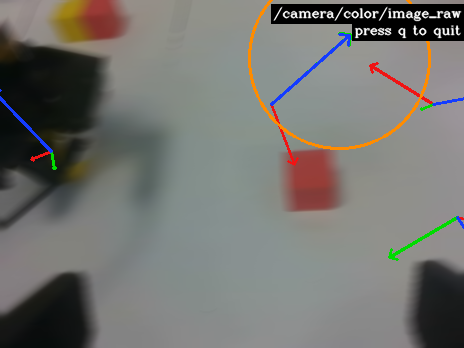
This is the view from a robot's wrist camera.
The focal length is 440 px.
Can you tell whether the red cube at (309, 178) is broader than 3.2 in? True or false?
false
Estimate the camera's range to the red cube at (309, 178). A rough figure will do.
13 in
